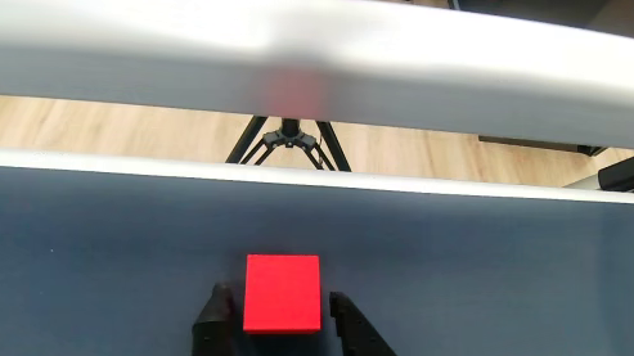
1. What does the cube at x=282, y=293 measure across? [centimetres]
3.2cm
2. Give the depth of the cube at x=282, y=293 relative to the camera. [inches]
5.3in
